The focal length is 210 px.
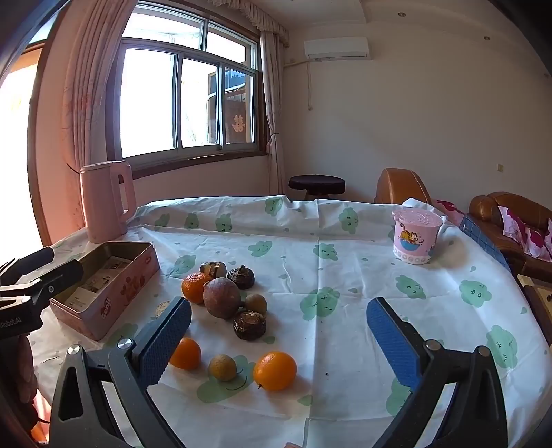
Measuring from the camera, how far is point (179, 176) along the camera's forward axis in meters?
1.42

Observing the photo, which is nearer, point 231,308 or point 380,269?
point 231,308

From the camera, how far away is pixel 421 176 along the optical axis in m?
1.94

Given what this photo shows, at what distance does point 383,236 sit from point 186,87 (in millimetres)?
1830

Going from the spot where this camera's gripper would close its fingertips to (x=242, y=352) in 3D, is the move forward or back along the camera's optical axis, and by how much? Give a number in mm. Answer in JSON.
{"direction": "forward", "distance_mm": 65}

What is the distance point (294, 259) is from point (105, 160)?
125.7 centimetres

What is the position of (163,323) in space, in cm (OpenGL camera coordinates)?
(-5.1, -3.9, -7.9)

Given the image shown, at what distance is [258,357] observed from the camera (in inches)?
7.42

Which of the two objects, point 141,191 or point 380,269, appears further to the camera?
point 141,191

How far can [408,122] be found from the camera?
1778 millimetres

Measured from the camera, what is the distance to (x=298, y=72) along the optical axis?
81.24 inches

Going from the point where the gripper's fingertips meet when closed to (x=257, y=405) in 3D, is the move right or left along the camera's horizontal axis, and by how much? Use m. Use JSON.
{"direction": "left", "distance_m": 0.019}

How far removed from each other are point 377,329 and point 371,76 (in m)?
2.71

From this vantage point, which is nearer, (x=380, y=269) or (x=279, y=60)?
(x=380, y=269)

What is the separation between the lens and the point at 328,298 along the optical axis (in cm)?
26.7

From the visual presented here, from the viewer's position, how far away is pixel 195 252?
389mm

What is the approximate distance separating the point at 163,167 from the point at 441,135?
2735 millimetres

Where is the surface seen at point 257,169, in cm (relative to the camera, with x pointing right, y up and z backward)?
(-22.8, 75.8, -228.1)

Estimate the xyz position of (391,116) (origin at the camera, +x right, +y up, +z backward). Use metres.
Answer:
(1.271, 1.358, -1.847)

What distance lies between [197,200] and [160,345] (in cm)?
51.8

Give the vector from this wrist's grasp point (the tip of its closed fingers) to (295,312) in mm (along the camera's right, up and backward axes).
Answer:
(20, -55, -118)

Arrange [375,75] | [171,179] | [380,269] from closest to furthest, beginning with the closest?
1. [380,269]
2. [171,179]
3. [375,75]

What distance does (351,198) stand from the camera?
2.43m

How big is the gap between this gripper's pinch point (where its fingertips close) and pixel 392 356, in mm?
77

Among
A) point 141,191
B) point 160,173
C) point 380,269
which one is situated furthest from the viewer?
point 160,173

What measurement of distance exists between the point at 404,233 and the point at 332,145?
2278mm

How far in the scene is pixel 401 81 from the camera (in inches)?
62.99
